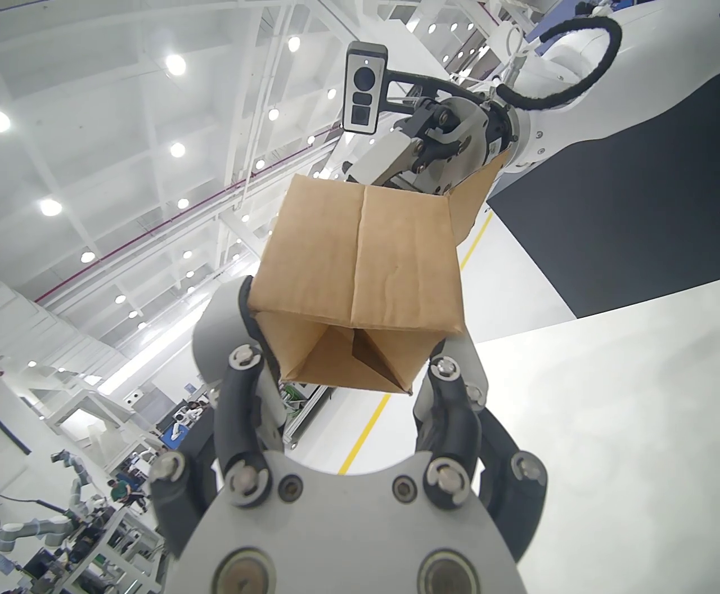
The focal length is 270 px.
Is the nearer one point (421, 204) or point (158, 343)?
point (421, 204)

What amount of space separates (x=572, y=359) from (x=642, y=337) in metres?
0.095

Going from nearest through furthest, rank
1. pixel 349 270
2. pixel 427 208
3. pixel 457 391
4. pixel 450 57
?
pixel 457 391, pixel 349 270, pixel 427 208, pixel 450 57

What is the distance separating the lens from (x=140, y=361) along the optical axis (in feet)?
19.948

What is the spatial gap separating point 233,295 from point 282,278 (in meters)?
0.019

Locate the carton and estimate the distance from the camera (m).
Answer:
[360, 264], 0.113 m

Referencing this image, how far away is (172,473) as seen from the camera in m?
0.069

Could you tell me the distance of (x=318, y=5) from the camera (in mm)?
3885

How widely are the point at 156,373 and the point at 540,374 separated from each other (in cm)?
770.5

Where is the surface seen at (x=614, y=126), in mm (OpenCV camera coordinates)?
(300, -199, 277)

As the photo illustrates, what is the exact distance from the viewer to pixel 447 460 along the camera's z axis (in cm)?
6.6

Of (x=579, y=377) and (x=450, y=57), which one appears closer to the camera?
(x=579, y=377)

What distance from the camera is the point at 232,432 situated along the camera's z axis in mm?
70

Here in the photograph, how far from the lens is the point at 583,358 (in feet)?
1.278

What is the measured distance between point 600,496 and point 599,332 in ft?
0.780

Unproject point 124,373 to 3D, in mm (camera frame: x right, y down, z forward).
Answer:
(-5227, 1674, 5915)

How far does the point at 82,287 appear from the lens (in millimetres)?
4492

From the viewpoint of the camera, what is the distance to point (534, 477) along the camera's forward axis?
71 millimetres
